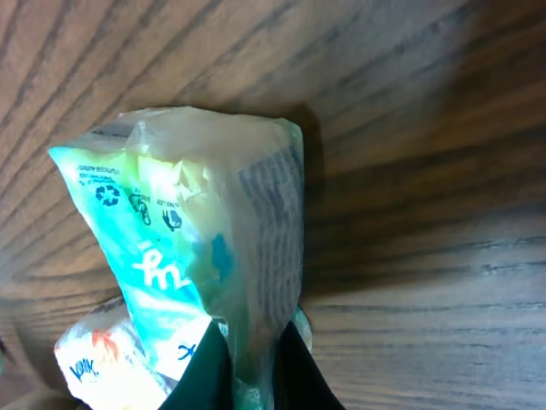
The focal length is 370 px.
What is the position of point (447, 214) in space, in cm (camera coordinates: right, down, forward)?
(3.4, 0.2, 7.3)

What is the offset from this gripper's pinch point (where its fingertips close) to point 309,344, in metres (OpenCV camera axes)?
(0.013, 0.005, 0.010)

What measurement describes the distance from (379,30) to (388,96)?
0.44 inches

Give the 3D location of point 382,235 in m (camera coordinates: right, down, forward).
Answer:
(0.024, 0.007, 0.081)

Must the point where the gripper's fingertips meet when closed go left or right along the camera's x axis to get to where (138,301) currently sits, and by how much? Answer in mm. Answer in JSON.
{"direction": "left", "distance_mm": 30}

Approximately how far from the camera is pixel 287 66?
7.1 centimetres

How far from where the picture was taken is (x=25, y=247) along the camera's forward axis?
160 millimetres

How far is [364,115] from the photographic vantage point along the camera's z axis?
7.0 centimetres

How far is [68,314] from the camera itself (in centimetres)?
17.7

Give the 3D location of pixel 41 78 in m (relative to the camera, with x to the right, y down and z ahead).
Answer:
(-0.065, -0.036, 0.102)

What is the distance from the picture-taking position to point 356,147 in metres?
0.074

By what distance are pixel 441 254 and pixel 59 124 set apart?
10.9 cm

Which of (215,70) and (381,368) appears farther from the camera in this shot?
(381,368)

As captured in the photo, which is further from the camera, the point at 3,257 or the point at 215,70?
the point at 3,257

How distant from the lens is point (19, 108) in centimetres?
11.3

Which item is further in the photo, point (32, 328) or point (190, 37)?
point (32, 328)

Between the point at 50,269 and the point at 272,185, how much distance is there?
5.41 inches

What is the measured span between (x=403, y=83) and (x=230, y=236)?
1.58 inches

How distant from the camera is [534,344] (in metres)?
0.079

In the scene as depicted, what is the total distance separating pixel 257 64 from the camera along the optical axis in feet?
0.241

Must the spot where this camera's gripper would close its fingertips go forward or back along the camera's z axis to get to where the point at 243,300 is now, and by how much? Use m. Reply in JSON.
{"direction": "back", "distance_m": 0.026}

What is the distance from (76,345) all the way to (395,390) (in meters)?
0.101

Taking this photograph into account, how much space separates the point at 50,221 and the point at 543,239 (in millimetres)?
153

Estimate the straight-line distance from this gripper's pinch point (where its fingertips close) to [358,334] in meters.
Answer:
0.026

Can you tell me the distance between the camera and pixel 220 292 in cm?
6.7

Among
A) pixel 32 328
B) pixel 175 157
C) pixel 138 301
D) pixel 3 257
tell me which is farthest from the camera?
pixel 32 328

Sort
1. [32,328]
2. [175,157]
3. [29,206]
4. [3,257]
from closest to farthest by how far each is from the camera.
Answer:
[175,157] → [29,206] → [3,257] → [32,328]
